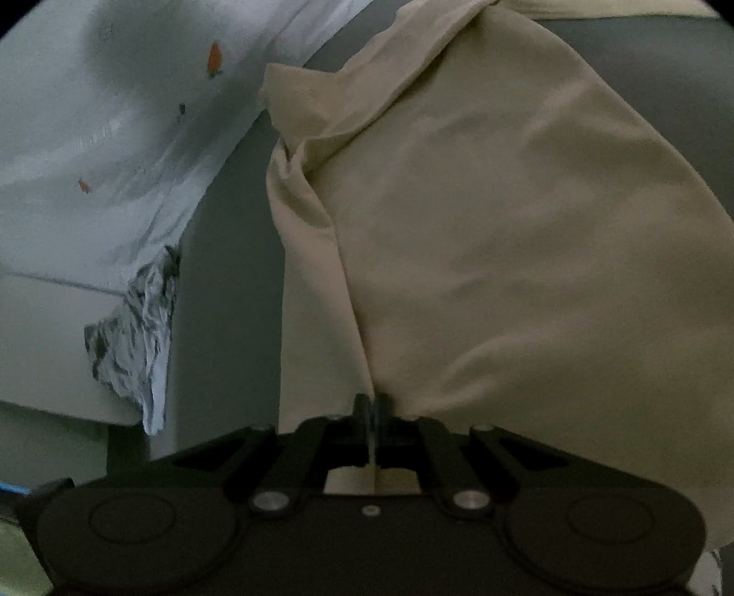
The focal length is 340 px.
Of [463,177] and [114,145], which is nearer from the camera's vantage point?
[463,177]

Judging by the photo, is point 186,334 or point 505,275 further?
point 186,334

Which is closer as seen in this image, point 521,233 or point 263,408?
point 521,233

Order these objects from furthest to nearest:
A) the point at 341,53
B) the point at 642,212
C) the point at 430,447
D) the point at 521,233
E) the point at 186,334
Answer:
the point at 186,334, the point at 341,53, the point at 521,233, the point at 642,212, the point at 430,447

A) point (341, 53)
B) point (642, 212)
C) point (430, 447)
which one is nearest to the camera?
point (430, 447)

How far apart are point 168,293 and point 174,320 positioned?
55 millimetres

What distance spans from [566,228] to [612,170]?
0.039m

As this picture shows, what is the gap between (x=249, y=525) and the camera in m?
0.048

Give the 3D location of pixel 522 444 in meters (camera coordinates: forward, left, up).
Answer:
(0.080, -0.038, -0.032)

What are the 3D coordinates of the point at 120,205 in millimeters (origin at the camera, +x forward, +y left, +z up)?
(586, 579, 267)

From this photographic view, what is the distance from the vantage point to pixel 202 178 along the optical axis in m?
0.594

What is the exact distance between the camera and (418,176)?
0.200 meters

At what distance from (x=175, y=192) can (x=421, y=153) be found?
2.085 ft

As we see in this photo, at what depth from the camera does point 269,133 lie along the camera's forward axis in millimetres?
446

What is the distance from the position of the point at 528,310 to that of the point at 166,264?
2.172 feet

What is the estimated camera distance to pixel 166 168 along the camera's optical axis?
0.541 metres

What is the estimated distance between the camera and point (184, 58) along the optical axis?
34.1cm

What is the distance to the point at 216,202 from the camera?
0.553 meters

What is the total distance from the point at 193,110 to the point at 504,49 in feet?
1.673

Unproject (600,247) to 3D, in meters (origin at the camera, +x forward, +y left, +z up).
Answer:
(0.120, -0.095, 0.032)

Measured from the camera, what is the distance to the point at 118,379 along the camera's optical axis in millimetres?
538

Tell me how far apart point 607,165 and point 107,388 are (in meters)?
0.866

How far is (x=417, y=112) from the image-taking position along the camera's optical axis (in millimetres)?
224
